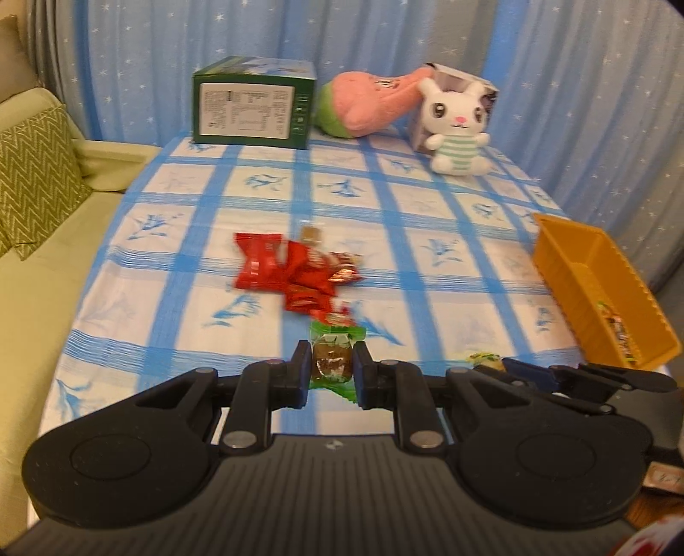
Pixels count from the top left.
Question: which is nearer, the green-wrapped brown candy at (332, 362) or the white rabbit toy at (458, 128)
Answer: the green-wrapped brown candy

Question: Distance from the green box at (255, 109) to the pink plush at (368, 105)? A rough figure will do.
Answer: 20 cm

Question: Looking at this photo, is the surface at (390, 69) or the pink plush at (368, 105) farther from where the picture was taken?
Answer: the surface at (390, 69)

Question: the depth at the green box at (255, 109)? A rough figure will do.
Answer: 47 cm

